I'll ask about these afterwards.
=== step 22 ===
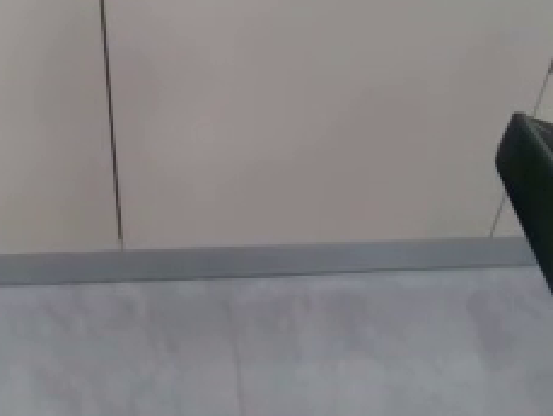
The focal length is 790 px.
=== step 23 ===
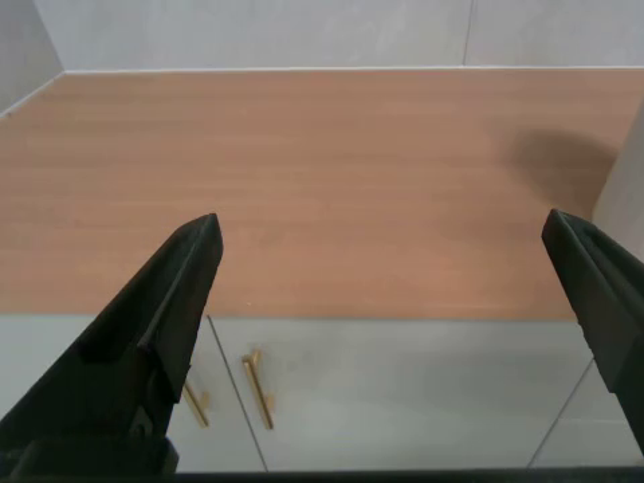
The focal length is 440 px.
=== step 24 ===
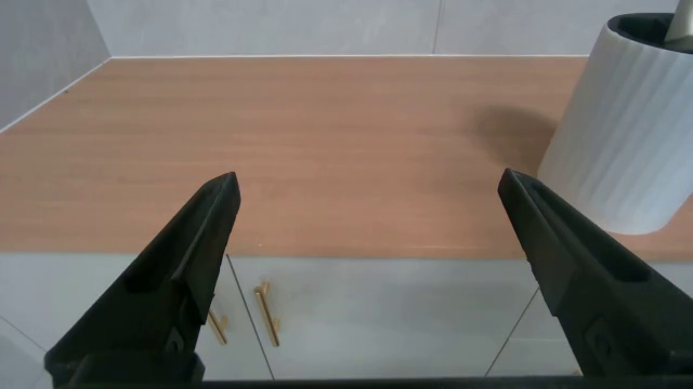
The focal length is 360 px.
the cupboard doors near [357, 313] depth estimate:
49.7 centimetres.
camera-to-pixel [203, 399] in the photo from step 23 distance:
52.8 centimetres.
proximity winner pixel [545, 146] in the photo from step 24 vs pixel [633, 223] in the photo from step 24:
Pixel [633, 223] in the photo from step 24.
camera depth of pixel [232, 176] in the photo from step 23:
56.7 centimetres.
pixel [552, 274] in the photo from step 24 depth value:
9.7 centimetres.
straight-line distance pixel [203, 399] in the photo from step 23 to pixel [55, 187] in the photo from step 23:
32.6 centimetres.
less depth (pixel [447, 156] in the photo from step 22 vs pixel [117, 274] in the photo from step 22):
Pixel [447, 156] in the photo from step 22.
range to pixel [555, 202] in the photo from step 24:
10.4 centimetres.
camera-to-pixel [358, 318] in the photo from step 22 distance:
97.9 centimetres.
